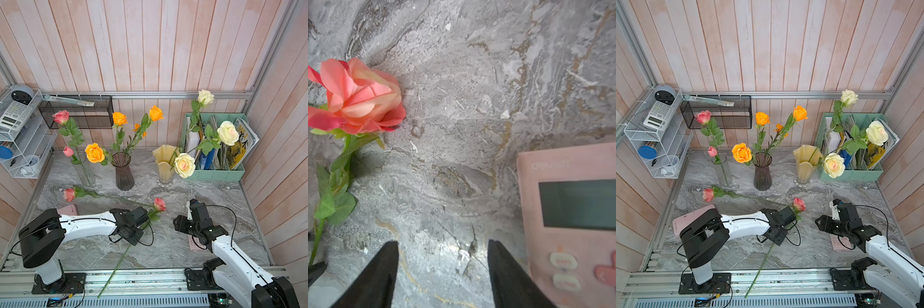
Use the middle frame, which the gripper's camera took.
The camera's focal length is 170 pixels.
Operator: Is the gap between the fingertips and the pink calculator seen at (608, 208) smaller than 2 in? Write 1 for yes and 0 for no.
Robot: 0
